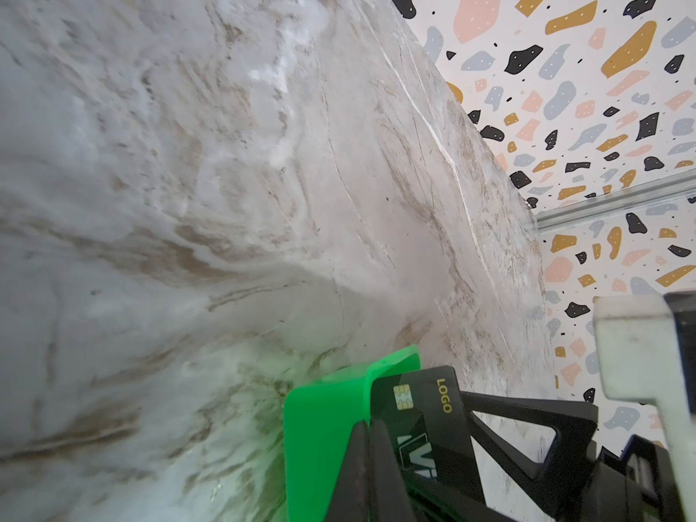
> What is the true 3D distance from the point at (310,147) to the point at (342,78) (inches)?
3 in
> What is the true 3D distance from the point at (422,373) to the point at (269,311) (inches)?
3 in
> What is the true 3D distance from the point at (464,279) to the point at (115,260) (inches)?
12 in
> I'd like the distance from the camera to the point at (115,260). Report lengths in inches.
4 in
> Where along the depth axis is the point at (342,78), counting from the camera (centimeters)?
23 cm
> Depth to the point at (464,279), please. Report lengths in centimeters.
32 cm
